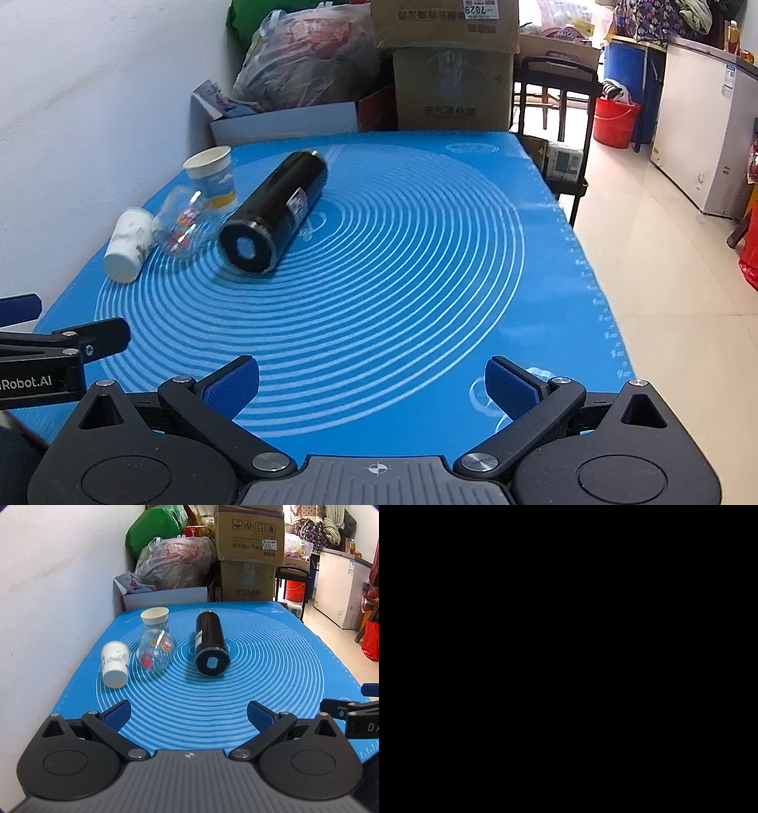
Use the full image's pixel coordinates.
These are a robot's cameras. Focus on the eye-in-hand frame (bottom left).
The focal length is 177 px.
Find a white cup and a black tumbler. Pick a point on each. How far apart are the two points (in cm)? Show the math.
White cup: pixel (115, 664), depth ≈ 31.6 cm
Black tumbler: pixel (211, 642), depth ≈ 32.6 cm
Gap in the image plane ≈ 18.6 cm
Depth gap = 32.6 - 31.6 = 1.0 cm
Distance = √(gap in the image plane² + depth gap²) = √(18.6² + 1.0²) = 18.6 cm
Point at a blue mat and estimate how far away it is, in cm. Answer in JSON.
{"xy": [261, 671], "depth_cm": 34.5}
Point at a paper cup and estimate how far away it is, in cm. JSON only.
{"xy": [155, 619], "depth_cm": 40.0}
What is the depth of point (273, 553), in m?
0.535
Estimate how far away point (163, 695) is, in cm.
31.4
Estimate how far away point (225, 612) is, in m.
0.607
